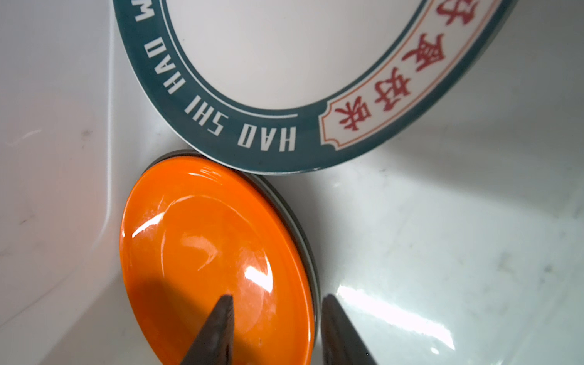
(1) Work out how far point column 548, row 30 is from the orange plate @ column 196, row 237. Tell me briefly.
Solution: Approximately 19.0 centimetres.
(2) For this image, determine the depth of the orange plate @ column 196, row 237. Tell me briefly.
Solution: 16.7 centimetres.
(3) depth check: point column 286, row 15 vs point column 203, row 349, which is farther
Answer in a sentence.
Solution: The farther one is point column 286, row 15.
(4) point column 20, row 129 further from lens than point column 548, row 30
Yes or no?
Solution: Yes.
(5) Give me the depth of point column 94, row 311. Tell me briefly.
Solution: Roughly 19.5 centimetres.
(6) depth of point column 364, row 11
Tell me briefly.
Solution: About 9.7 centimetres from the camera.
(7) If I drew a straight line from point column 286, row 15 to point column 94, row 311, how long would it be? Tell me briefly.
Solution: Somewhere around 23.3 centimetres.
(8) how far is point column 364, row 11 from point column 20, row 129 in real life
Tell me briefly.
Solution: Around 17.1 centimetres.
